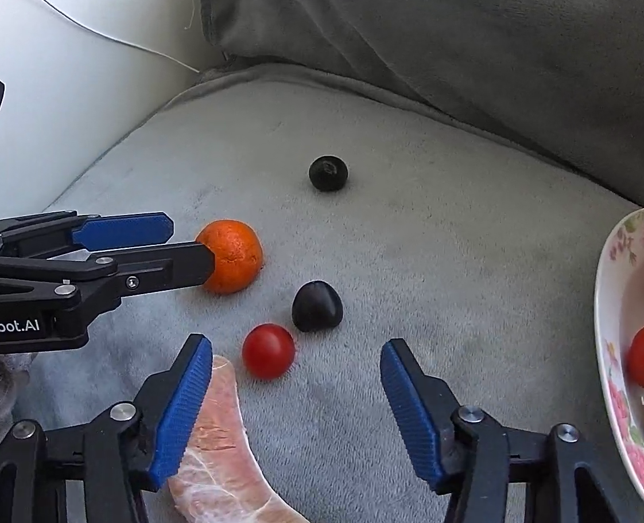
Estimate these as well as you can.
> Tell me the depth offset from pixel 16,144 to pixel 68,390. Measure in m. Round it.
-0.08
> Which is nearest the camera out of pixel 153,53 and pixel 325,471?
pixel 325,471
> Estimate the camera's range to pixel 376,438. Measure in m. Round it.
0.13
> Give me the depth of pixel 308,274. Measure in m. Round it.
0.19
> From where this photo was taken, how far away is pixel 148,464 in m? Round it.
0.06
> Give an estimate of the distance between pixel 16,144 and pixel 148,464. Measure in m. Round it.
0.36
